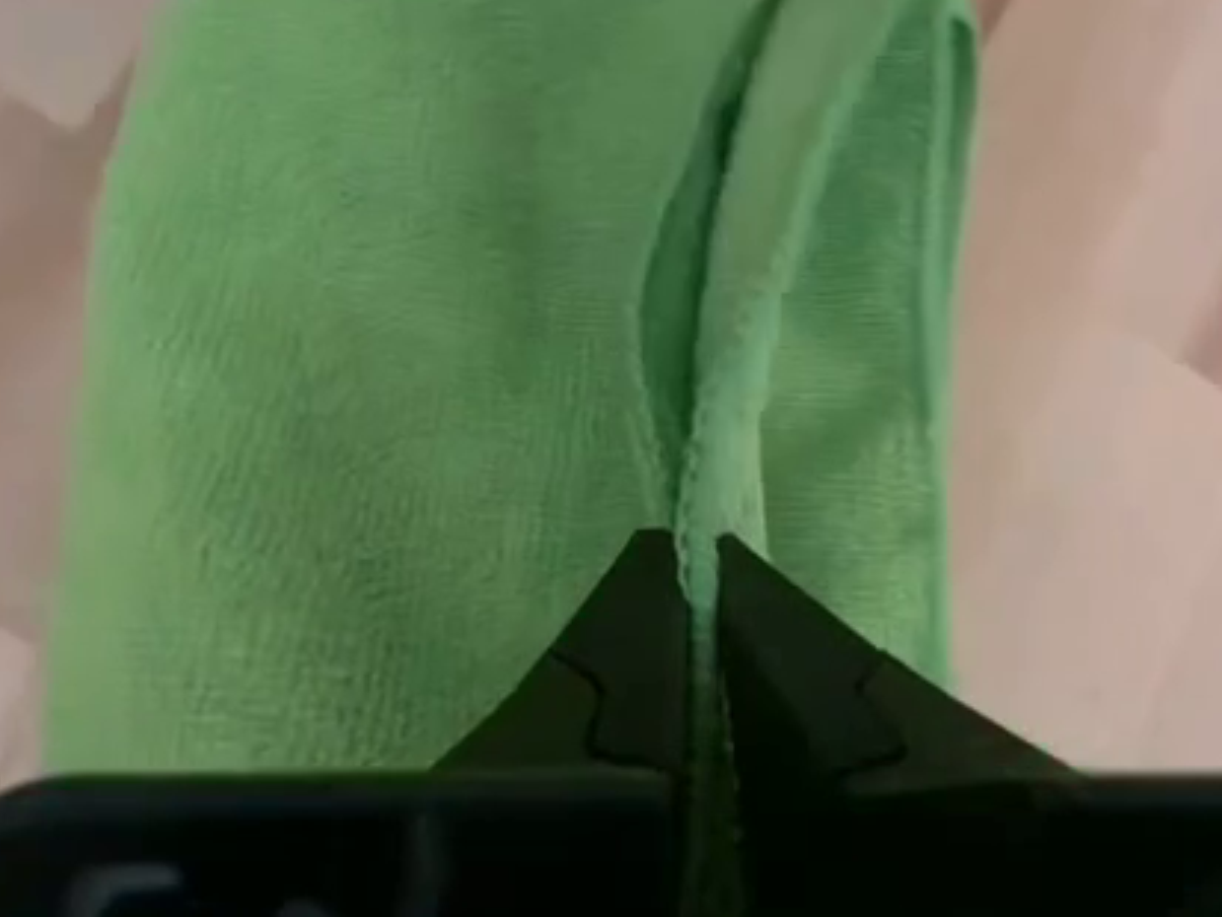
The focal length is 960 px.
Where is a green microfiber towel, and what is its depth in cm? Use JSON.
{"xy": [534, 205], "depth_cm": 17.4}
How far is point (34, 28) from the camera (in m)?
0.175
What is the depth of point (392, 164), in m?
0.173
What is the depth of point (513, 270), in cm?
17.2
